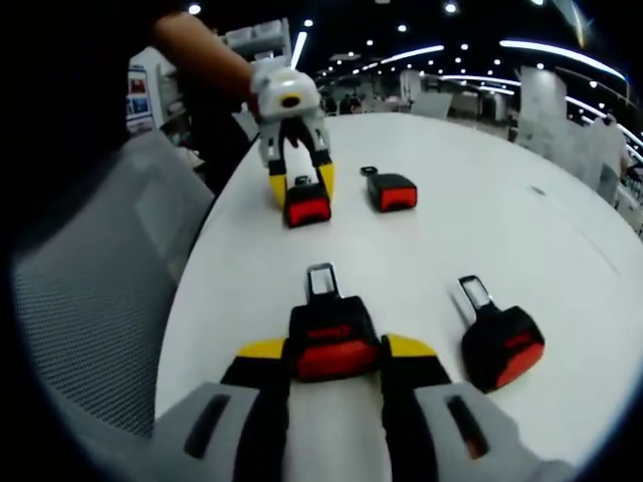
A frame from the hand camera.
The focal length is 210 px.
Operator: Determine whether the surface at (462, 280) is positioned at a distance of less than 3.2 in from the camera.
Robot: no
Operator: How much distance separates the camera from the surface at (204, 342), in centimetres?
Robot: Looks like 13.6 cm.
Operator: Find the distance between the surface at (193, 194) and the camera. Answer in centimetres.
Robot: It's roughly 31.3 cm from the lens.
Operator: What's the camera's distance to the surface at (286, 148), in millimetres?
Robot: Looks like 613 mm.
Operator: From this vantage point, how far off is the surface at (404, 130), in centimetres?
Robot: Around 69.5 cm.
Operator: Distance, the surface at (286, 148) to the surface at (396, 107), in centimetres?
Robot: Somewhere around 528.9 cm.
